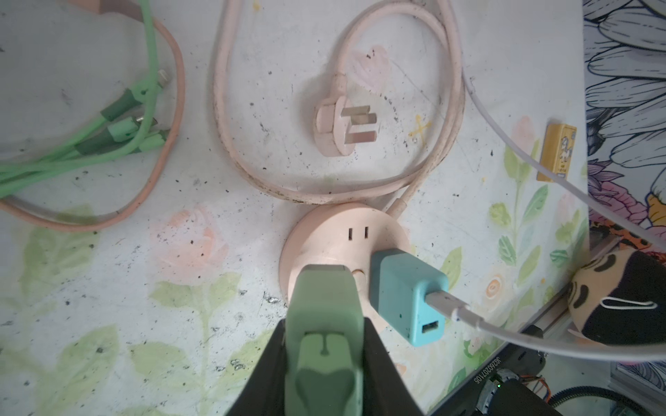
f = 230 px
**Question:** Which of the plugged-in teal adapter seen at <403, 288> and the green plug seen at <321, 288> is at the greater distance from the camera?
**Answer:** plugged-in teal adapter

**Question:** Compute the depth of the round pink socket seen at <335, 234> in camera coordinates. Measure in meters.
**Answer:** 0.157

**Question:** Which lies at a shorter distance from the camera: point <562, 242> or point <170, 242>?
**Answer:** point <170, 242>

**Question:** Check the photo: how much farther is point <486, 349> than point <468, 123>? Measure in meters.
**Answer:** 0.064

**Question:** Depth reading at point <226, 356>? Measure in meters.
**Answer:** 0.172

